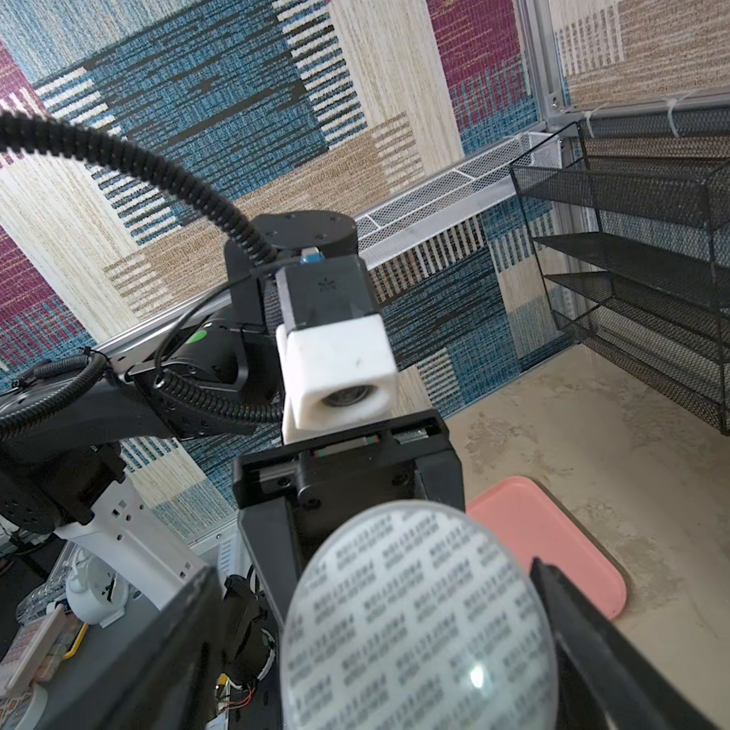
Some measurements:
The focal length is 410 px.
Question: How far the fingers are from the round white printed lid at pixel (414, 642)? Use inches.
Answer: Close to 0.6 in.

